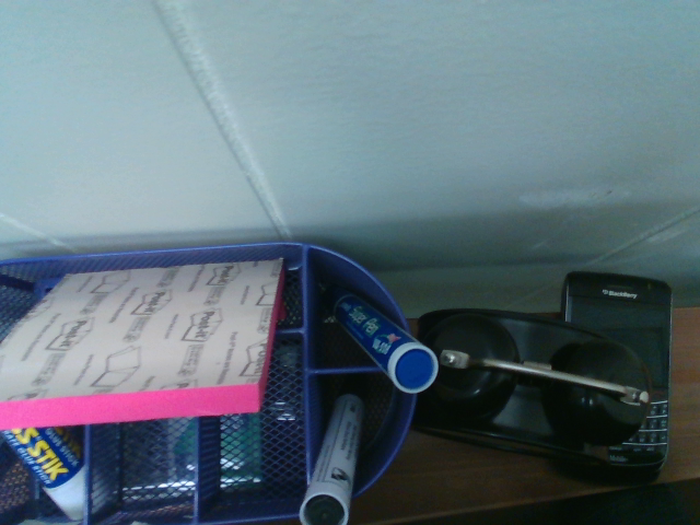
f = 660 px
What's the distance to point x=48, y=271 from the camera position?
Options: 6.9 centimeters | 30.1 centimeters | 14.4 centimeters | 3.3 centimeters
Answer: 30.1 centimeters
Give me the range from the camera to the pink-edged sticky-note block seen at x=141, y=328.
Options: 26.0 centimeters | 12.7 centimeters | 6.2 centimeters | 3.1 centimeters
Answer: 26.0 centimeters
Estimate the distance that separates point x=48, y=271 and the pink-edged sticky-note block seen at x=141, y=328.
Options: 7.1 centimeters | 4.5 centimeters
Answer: 7.1 centimeters
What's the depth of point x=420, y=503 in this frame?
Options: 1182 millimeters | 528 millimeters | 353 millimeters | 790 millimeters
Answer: 353 millimeters
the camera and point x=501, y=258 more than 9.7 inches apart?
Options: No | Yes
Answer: Yes
